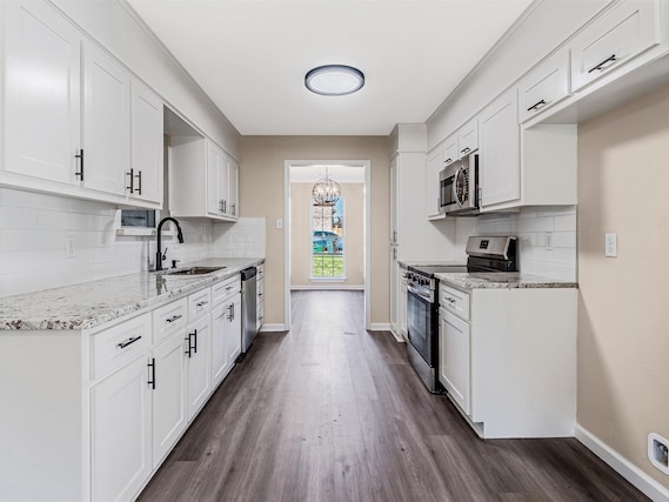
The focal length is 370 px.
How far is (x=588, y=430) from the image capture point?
6.78 ft

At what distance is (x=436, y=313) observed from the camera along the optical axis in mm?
2775

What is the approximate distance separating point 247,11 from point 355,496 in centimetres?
259

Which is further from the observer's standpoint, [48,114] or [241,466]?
[241,466]

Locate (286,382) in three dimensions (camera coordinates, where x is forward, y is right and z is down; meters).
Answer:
(2.98, -0.39, 1.08)

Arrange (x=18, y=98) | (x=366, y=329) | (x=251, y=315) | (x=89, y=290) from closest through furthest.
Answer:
(x=18, y=98)
(x=89, y=290)
(x=251, y=315)
(x=366, y=329)

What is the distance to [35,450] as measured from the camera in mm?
1232

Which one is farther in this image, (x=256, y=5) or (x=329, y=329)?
(x=329, y=329)

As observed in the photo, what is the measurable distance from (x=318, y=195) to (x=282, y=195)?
200cm

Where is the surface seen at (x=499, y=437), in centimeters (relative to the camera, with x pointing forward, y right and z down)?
(217, 97, 110)

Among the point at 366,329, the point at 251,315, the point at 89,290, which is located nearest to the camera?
the point at 89,290

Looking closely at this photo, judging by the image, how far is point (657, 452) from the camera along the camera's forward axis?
1642 mm

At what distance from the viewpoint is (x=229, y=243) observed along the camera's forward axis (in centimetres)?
460

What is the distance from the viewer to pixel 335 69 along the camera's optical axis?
8.92ft

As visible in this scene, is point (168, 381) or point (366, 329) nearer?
point (168, 381)

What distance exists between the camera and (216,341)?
273cm

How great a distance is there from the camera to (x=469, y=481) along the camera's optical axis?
179 cm

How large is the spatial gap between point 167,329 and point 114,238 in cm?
96

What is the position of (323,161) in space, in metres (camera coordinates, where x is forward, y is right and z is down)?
(4.60, -0.13, -1.12)

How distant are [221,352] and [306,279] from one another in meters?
5.57

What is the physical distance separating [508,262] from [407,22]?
1.78 meters

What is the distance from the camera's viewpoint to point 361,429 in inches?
89.0

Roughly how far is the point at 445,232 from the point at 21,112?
3.75 m
